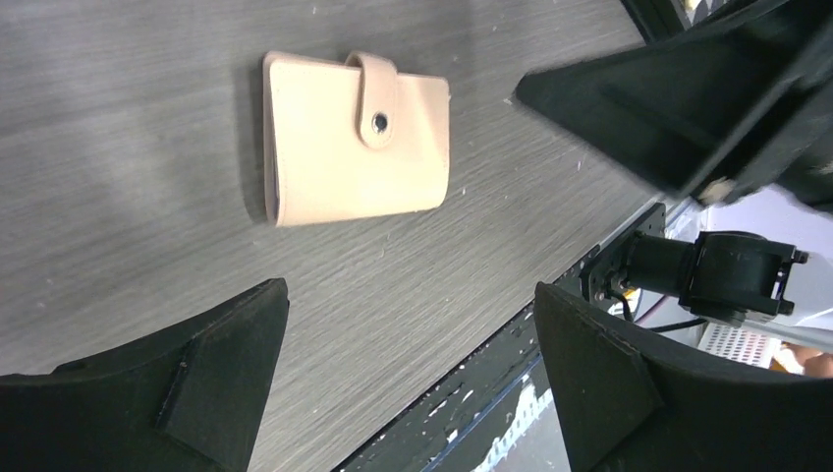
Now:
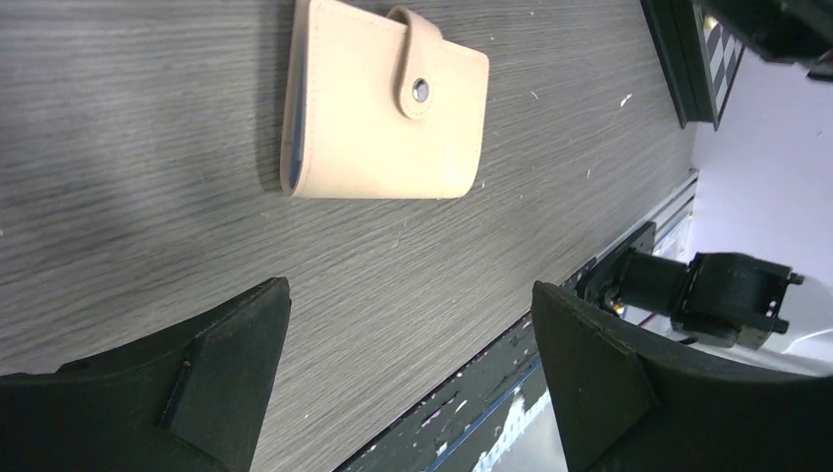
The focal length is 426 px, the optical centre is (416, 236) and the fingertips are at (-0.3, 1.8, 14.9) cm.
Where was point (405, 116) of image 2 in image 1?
[368, 147]
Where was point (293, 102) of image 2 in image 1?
[269, 150]
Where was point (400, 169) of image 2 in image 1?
[371, 193]
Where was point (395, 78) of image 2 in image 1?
[355, 116]
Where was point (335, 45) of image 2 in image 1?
[297, 99]
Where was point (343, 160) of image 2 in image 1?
[317, 193]
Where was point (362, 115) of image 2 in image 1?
[329, 152]
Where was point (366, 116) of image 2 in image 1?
[332, 152]
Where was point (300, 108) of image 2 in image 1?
[273, 155]
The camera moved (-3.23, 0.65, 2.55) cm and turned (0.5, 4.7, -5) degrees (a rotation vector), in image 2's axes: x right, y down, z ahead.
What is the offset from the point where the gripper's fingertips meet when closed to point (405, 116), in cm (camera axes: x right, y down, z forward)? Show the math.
Same point in image 1: (368, 147)
Lens distortion: small
Corrected for the turn = (368, 147) rotated by (-0.5, -4.7, 5) degrees = (340, 144)
Shift in x = 340 - 405 = -65 px
Pixels from centre = 340 - 416 = -76 px
Depth = (focal length · move right - pixels from centre · move ahead) / shift = (426 · (-3.23) - (-76) · 2.55) / (-65) = (-1375.98 - (-193.8)) / (-65) = -1182.18 / (-65) = 18.2 cm
Right of the camera = (x - centre x) · depth / focal length = (405 - 416) · 18.2 / 426 = -0.5 cm
Down from the camera = (y - centre y) · depth / focal length = (116 - 236) · 18.2 / 426 = -5.1 cm
Offset = (right, down, depth) - fingertips = (-0.5, -5.1, 18.2) - (-0.3, 1.8, 14.9) = (-0.2, -6.9, 3.3) cm
Would the fingertips close on that exact spot? no
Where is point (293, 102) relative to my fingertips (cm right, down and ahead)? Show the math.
Same point in image 1: (269, 150)
Lens distortion: small
Corrected for the turn = (269, 150) rotated by (-0.5, -4.7, 5) degrees = (237, 137)
Shift in x = 237 - 293 = -56 px
Pixels from centre = 237 - 416 = -179 px
Depth = (focal length · move right - pixels from centre · move ahead) / shift = (426 · (-3.23) - (-179) · 2.55) / (-56) = (-1375.98 - (-456.45)) / (-56) = -919.53 / (-56) = 16.4 cm
Right of the camera = (x - centre x) · depth / focal length = (293 - 416) · 16.4 / 426 = -4.7 cm
Down from the camera = (y - centre y) · depth / focal length = (102 - 236) · 16.4 / 426 = -5.2 cm
Offset = (right, down, depth) - fingertips = (-4.7, -5.2, 16.4) - (-0.3, 1.8, 14.9) = (-4.4, -7.0, 1.5) cm
Would the fingertips close on that exact spot? no
